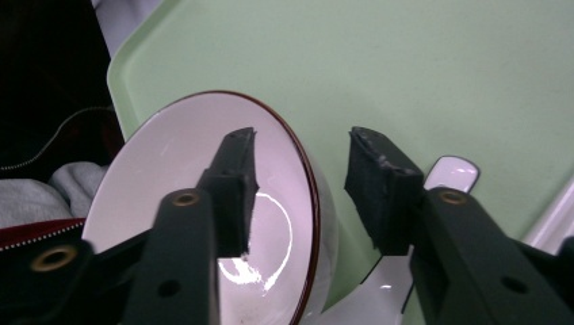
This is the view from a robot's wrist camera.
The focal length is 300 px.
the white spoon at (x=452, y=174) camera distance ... 12.7 cm
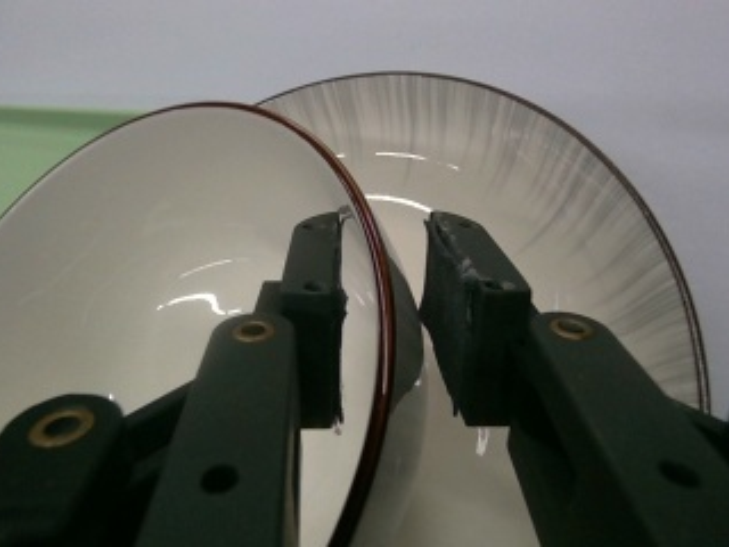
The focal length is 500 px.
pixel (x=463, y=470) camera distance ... 12.1 cm
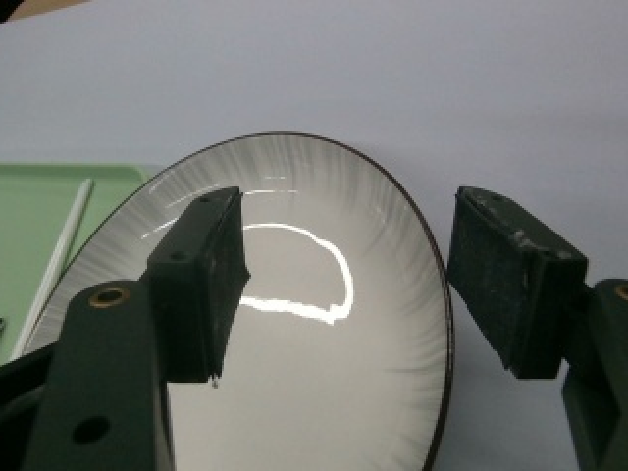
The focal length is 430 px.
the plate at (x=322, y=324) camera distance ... 16.4 cm
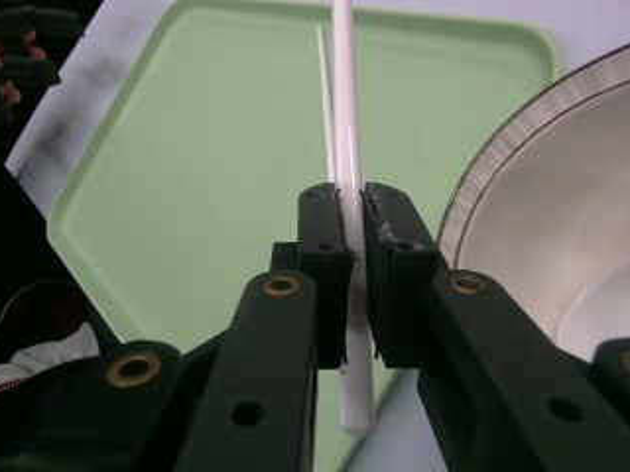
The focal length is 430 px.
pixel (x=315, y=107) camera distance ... 27.3 cm
